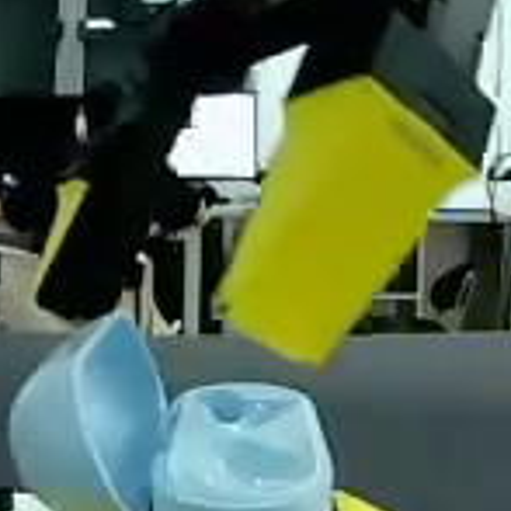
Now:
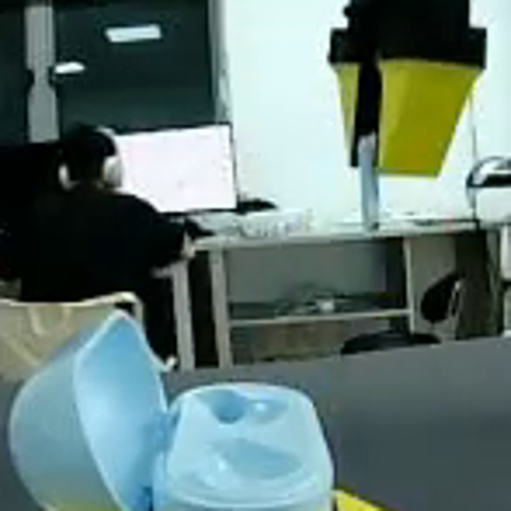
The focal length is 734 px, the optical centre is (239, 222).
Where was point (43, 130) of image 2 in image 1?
[68, 83]
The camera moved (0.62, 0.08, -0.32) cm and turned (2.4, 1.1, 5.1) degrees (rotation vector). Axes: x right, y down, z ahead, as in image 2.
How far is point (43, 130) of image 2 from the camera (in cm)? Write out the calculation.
In image 1: (68, 83)
Lens distortion: too large to triangulate
Depth by eye ≈ 295.2 cm
